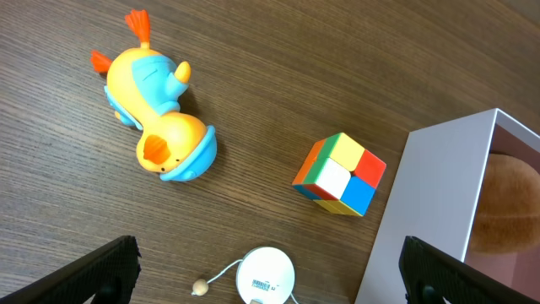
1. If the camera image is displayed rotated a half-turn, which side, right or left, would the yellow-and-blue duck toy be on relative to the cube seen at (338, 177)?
right
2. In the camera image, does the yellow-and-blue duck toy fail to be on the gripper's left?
no
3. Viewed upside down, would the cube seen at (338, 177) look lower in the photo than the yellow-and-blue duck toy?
no
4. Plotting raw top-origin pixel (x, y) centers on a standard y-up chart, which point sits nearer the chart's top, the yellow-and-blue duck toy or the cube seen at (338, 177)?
the cube
